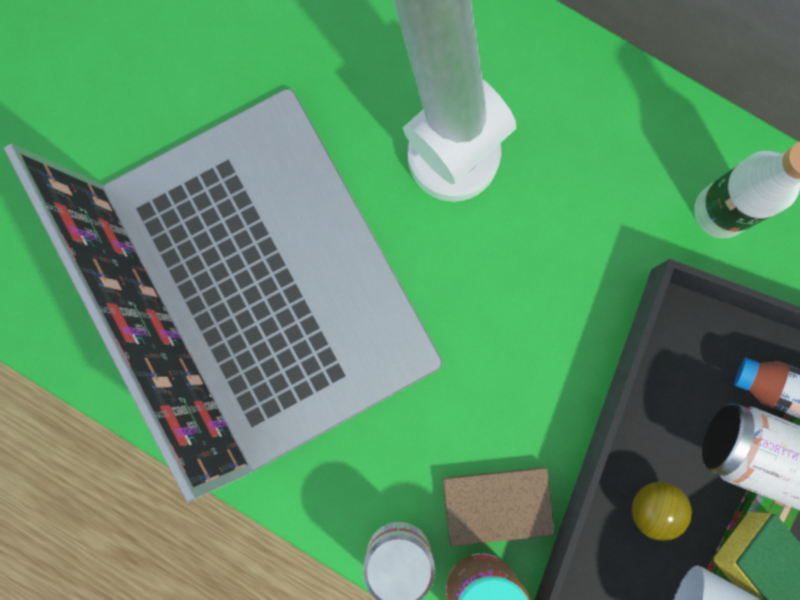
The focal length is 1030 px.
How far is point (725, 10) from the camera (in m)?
1.195
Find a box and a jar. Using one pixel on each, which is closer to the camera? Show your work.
Box: pixel (498, 506), depth ≈ 104.7 cm
Jar: pixel (755, 452), depth ≈ 95.1 cm
Compare the depths: 95.1 < 104.7
Answer: jar
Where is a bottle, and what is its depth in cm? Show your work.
Location: (772, 384)
Edges: (764, 404), (780, 362)
Span in pixels = √((780 − 764)² + (404 − 362)²) = 45 px
Physical span ≈ 4.4 cm
Depth = focal length × physical span / span in pixels = 1030 × 4.4 / 45 = 100.7 cm
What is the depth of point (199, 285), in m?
1.083
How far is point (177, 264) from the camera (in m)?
1.086
